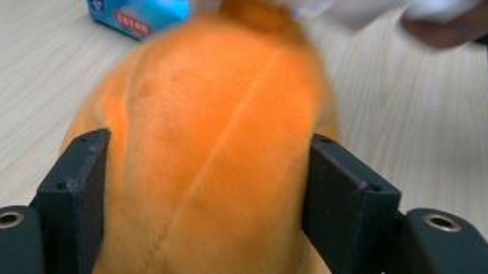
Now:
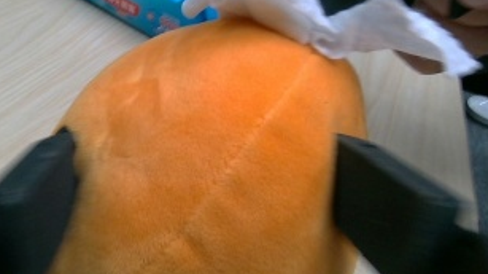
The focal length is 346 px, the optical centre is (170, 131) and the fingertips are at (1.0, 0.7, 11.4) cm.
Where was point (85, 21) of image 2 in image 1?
[104, 45]
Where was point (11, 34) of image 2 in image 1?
[41, 66]
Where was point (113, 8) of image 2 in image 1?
[129, 30]
